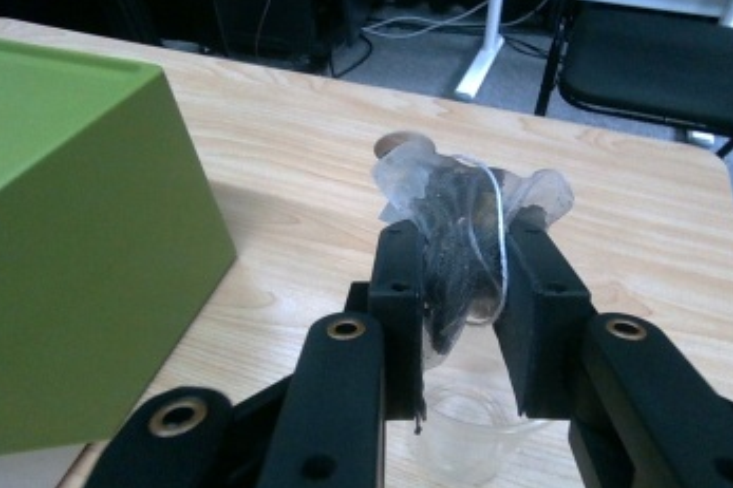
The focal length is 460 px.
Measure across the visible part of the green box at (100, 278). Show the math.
True size ≈ 17.4 cm
Opposite edges: (100, 58), (100, 438)
Apparent size = 438 − 58 = 380 px
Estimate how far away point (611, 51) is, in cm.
85.7
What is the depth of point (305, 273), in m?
0.287
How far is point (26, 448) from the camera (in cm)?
17.4
